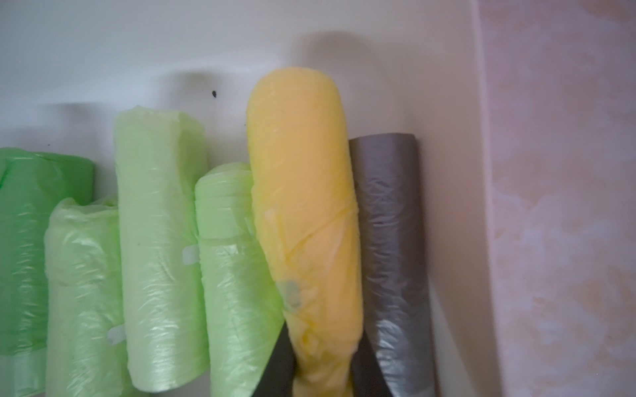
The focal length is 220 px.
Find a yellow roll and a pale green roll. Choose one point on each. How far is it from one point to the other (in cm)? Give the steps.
Yellow roll: at (303, 195), depth ≈ 7.6 cm
Pale green roll: at (160, 139), depth ≈ 11.4 cm
Offset in the image plane ≈ 8.0 cm
Depth offset = 11.4 - 7.6 = 3.8 cm
Straight-line distance = √(offset in the image plane² + depth offset²) = √(8.0² + 3.8²) = 8.9 cm
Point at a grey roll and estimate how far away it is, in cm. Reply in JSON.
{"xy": [385, 159], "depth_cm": 11.1}
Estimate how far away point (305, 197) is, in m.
0.076
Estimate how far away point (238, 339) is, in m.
0.105
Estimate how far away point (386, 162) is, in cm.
11.1
